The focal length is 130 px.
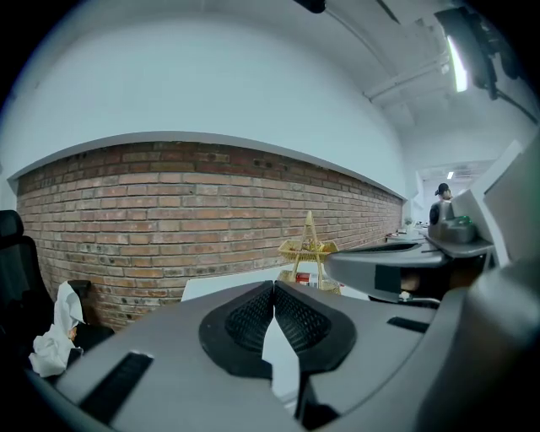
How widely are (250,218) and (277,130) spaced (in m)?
0.486

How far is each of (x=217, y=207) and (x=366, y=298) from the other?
78.2 centimetres

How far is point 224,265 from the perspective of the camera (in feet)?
2.063

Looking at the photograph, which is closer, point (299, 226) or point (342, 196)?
point (299, 226)

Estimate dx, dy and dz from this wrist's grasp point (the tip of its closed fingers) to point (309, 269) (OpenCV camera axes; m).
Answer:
(0.207, 0.246, 0.583)

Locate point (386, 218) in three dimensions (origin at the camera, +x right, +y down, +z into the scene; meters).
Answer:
(1.690, 0.003, 1.526)

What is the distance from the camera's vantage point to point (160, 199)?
483 mm

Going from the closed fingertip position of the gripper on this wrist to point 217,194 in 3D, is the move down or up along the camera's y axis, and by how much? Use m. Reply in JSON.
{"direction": "up", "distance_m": 0.169}

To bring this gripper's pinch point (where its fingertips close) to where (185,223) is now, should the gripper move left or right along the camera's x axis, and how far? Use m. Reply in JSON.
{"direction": "left", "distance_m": 0.420}

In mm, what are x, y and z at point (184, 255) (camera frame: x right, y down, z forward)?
(-428, 183, 541)

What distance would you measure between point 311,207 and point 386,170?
51.23 inches

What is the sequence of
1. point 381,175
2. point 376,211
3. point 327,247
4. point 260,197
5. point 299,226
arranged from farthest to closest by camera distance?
point 376,211, point 381,175, point 299,226, point 260,197, point 327,247

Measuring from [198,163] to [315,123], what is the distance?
2.388 feet

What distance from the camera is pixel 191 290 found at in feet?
1.512

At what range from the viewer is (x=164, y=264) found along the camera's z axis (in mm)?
498

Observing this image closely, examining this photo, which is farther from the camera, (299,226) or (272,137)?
(299,226)

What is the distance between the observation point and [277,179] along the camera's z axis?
2.402ft

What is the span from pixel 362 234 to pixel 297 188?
3.162 feet

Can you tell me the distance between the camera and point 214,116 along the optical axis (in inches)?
17.52

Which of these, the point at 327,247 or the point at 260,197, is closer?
the point at 327,247

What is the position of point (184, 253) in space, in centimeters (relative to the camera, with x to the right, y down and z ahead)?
(-42.8, 17.5, 54.1)

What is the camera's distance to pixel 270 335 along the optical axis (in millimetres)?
283

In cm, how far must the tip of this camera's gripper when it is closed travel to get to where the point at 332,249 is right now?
39.5

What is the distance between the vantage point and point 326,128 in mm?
729

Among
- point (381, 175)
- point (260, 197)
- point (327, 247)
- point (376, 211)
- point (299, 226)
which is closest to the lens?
point (327, 247)

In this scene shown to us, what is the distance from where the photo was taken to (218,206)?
0.605 metres

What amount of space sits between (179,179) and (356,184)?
140.4cm
